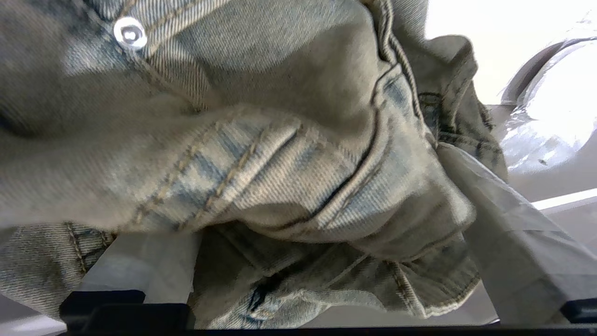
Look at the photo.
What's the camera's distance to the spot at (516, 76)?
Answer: 365 mm
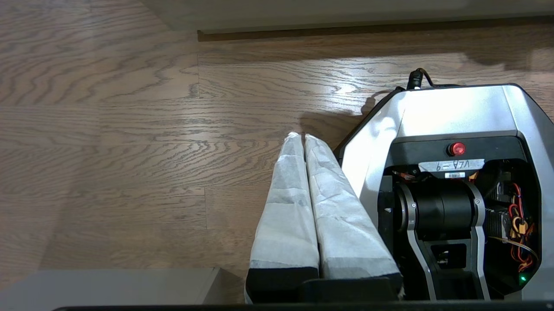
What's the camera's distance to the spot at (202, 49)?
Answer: 813 mm
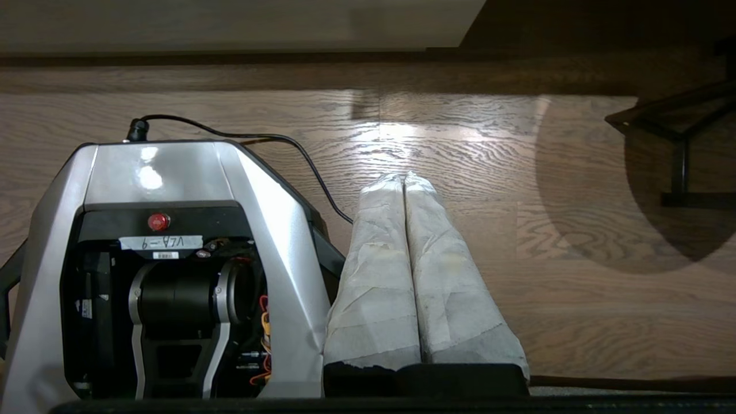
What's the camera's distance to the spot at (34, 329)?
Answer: 560 mm
